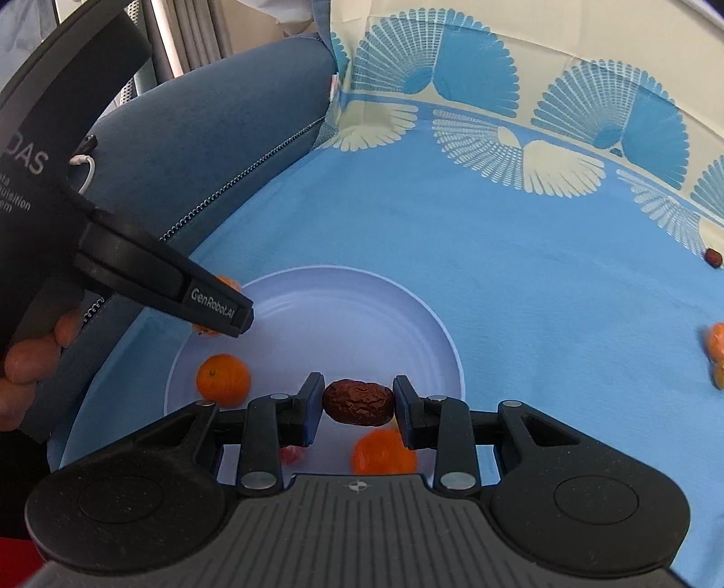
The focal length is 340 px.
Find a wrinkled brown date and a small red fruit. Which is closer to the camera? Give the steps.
Wrinkled brown date: at (359, 400), depth ≈ 12.9 cm
Small red fruit: at (290, 455), depth ≈ 18.7 cm
Comparison: 12.9 < 18.7
Closer: wrinkled brown date
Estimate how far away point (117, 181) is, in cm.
22.9
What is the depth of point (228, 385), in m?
0.206
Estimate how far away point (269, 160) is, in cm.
40.2
